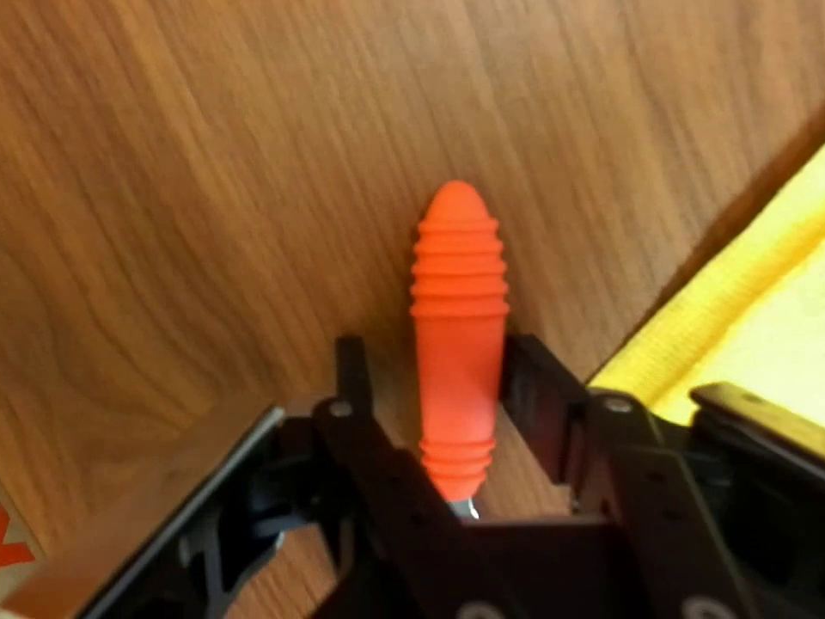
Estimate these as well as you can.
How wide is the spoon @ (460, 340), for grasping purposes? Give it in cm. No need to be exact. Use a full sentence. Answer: The spoon @ (460, 340) is approximately 2cm in width.
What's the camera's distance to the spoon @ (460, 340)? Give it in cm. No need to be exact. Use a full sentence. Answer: Along the camera's viewing axis, the spoon @ (460, 340) is 16cm out.
